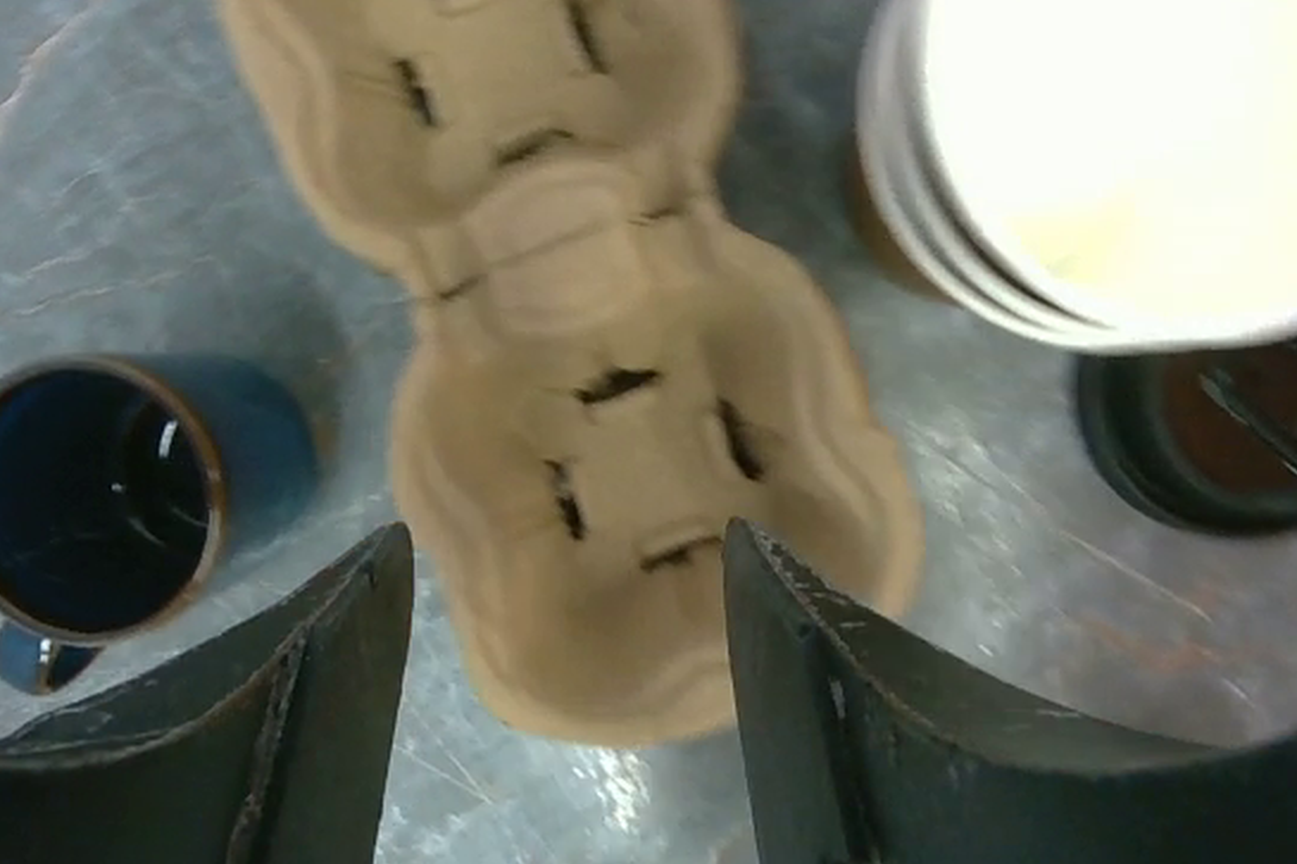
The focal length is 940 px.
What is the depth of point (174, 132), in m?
0.273
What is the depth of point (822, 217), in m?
0.262
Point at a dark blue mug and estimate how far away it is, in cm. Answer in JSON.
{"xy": [113, 486], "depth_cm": 25.6}
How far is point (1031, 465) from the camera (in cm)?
26.3
